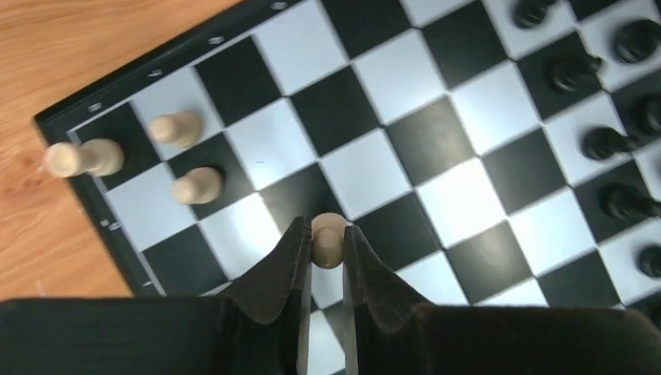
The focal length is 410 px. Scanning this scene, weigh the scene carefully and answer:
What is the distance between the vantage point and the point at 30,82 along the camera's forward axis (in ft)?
0.656

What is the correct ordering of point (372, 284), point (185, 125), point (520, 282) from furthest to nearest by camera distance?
point (520, 282) → point (185, 125) → point (372, 284)

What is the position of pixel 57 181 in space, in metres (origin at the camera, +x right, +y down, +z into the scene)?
(-0.138, -0.003, 0.206)

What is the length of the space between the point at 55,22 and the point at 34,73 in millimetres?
27

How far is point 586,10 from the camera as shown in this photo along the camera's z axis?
0.176 m

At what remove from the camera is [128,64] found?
18.4 cm

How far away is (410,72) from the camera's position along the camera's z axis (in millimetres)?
181

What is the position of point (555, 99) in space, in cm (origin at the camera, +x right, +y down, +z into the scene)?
(10.0, -3.9, 18.1)

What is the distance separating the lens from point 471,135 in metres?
0.184

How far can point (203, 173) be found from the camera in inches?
7.04

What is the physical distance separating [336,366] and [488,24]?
172mm

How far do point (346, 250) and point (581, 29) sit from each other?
5.90 inches

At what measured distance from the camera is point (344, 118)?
0.603ft

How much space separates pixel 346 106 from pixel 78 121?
122 mm

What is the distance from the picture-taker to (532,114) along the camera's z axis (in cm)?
18.2

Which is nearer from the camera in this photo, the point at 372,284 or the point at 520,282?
the point at 372,284

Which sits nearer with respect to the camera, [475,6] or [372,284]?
[372,284]

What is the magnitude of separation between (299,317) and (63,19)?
19.9cm

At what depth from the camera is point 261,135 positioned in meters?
0.185

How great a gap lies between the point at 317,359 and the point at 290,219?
69 millimetres

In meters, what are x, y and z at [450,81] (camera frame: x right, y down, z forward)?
(0.053, -0.047, 0.181)

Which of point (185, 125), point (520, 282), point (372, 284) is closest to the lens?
point (372, 284)
